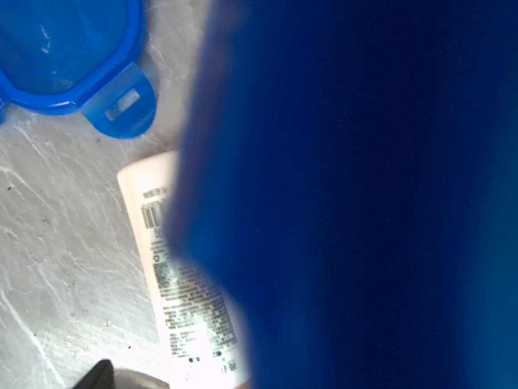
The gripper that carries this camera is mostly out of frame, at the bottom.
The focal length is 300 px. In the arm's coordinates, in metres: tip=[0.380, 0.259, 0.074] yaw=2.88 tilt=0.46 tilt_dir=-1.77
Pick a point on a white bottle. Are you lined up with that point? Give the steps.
White bottle: pixel (195, 321)
Where the gripper would land: (230, 327)
Error right in the image ≈ -0.015 m
Error up in the image ≈ 0.003 m
Image right, in the arm's axes = (cos(yaw), sin(yaw)) = (cos(2.88), sin(2.88)) = (-0.966, 0.259)
Image up, in the arm's axes = (-sin(yaw), cos(yaw)) = (-0.259, -0.966)
Move = error right · image right + error up · image up = -0.015 · (-0.966, 0.259) + 0.003 · (-0.259, -0.966) = (0.014, -0.007) m
Target = tip + move = (0.380, 0.259) + (0.014, -0.007) = (0.394, 0.252) m
Distance to move = √(0.014² + (-0.007)²) = 0.016 m
Lined up (within 0.02 m)? 0.016 < 0.02, so yes
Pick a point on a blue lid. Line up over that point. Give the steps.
Blue lid: pixel (55, 25)
Where the gripper would land: (230, 327)
Error right in the image ≈ -0.086 m
Error up in the image ≈ 0.130 m
Image right, in the arm's axes = (cos(yaw), sin(yaw)) = (cos(2.88), sin(2.88)) = (-0.966, 0.259)
Image up, in the arm's axes = (-sin(yaw), cos(yaw)) = (-0.259, -0.966)
Move = error right · image right + error up · image up = -0.086 · (-0.966, 0.259) + 0.130 · (-0.259, -0.966) = (0.049, -0.148) m
Target = tip + move = (0.380, 0.259) + (0.049, -0.148) = (0.429, 0.111) m
Distance to move = √(0.049² + (-0.148)²) = 0.156 m
Lined up to begin with (within 0.02 m)? 0.156 ≥ 0.02, so no
